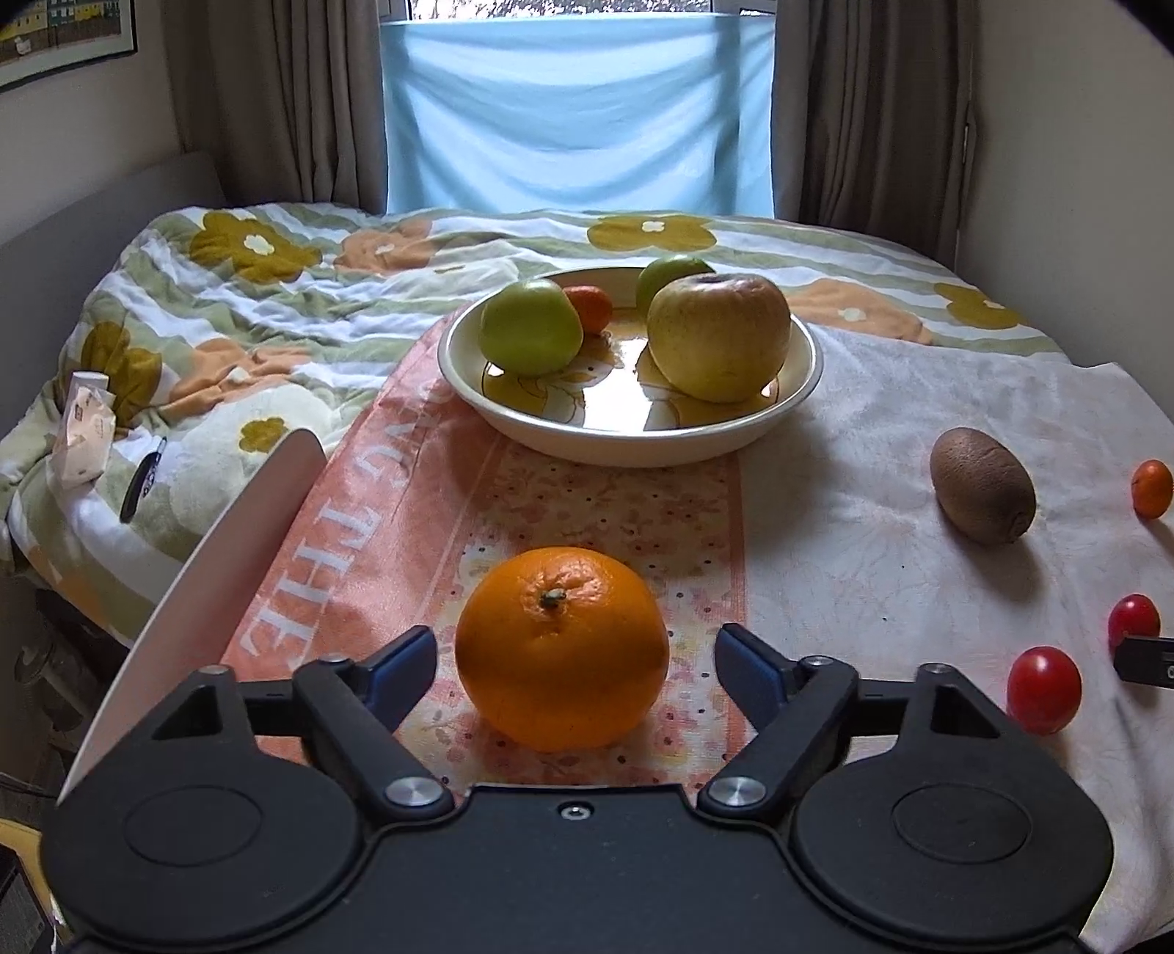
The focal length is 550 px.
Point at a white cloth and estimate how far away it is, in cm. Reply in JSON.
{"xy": [858, 571], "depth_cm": 20.0}
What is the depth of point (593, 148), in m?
1.329
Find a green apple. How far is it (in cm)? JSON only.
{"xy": [532, 332], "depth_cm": 27.0}
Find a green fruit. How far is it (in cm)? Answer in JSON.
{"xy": [658, 269], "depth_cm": 30.1}
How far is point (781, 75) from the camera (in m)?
1.019
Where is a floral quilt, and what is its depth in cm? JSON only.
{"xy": [234, 329], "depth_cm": 83.0}
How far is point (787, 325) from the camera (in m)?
0.242
